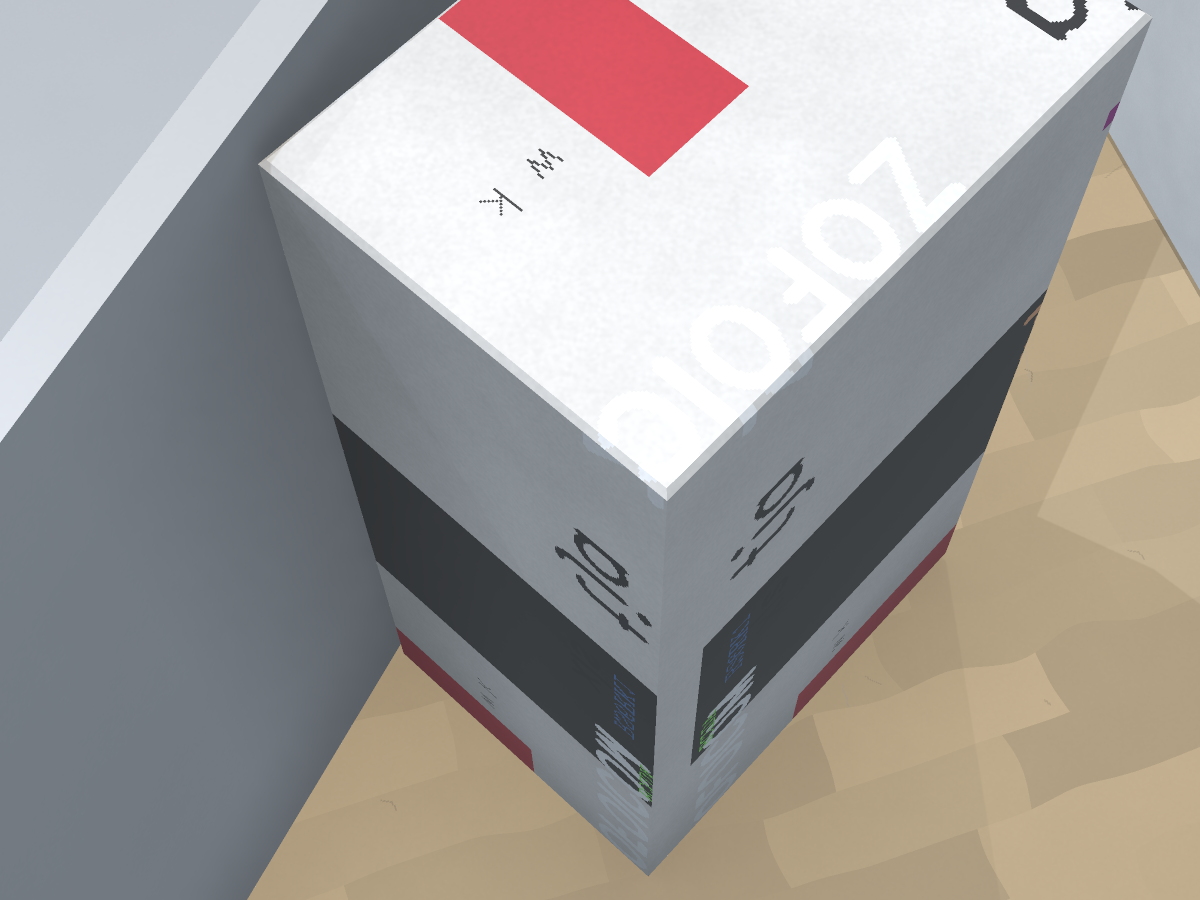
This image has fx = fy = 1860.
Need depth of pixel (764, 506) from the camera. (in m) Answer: 0.232 m.
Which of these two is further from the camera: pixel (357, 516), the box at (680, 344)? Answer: Pixel (357, 516).
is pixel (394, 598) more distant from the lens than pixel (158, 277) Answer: Yes.
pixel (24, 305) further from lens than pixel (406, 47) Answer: Yes.
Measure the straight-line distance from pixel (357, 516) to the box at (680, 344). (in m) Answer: 0.117 m.
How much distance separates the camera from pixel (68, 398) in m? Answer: 0.204 m.
